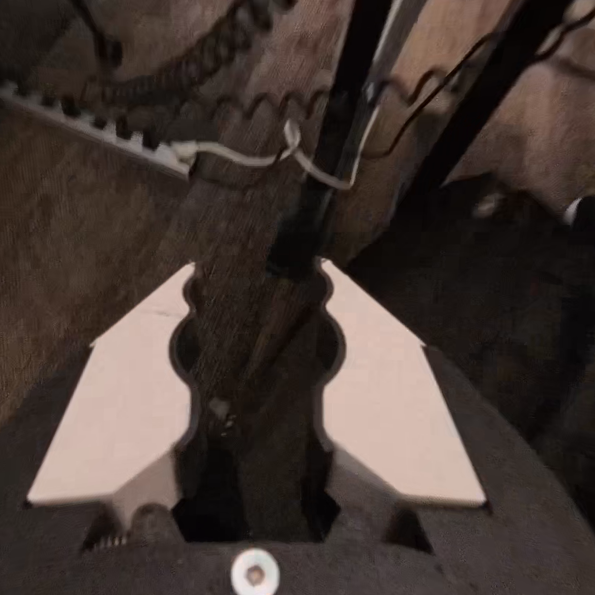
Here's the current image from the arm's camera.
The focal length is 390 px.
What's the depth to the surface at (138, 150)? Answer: ~32.1 inches.
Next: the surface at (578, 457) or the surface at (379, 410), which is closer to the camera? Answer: The surface at (379, 410).
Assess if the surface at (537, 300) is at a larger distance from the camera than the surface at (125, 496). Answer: Yes.
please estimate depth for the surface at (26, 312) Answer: ~26.3 inches.
